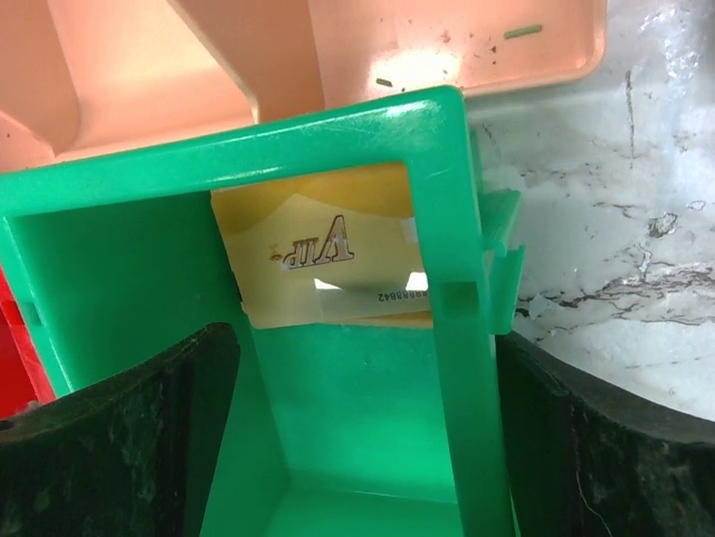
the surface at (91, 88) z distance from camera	16.9 cm
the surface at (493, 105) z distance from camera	14.5 cm
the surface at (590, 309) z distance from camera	15.3 cm
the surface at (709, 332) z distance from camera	14.2 cm
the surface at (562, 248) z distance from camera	15.0 cm
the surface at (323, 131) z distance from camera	8.3 cm
